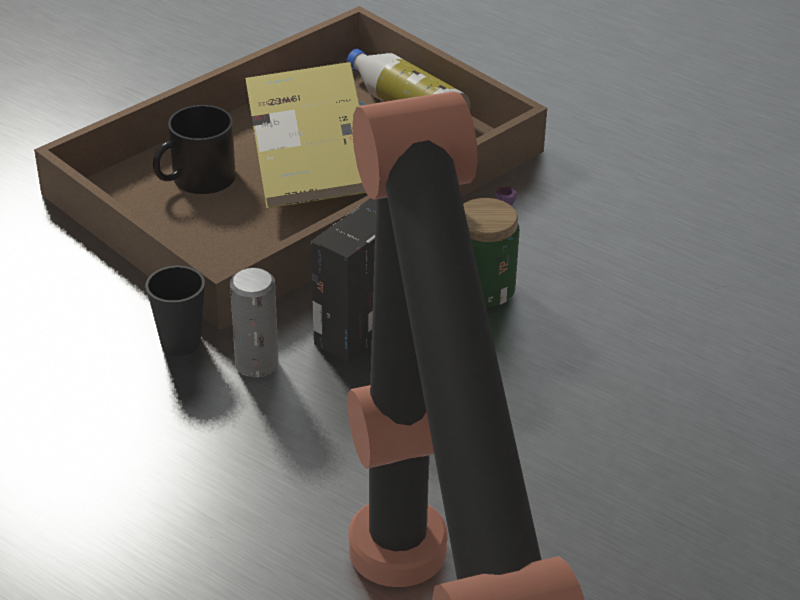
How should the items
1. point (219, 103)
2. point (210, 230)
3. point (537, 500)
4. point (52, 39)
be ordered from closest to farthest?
point (537, 500) → point (210, 230) → point (219, 103) → point (52, 39)

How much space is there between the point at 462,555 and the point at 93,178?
130.6 centimetres

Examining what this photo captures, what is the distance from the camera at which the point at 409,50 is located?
8.149ft

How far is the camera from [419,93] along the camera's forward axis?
2.375 metres

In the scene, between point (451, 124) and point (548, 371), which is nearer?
point (451, 124)

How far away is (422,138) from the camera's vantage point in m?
1.367

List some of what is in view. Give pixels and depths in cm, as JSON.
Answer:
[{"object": "book", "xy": [305, 134], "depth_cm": 224.0}, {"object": "can", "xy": [254, 322], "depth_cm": 192.3}]

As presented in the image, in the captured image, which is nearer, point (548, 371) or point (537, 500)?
point (537, 500)

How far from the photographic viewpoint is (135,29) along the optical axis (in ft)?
8.640

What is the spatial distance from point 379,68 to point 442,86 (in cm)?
11.1

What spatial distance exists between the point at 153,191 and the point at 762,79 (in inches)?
38.01

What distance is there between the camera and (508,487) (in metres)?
1.159

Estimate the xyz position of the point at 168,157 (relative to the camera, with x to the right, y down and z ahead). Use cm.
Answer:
(-33.3, -20.5, 234.4)

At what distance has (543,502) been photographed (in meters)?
1.827

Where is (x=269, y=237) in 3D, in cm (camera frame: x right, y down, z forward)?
(-17.6, -8.4, 219.9)

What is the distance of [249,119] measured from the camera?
7.956 feet

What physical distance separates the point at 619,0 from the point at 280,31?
0.573 meters

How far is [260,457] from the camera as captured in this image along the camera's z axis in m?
1.876
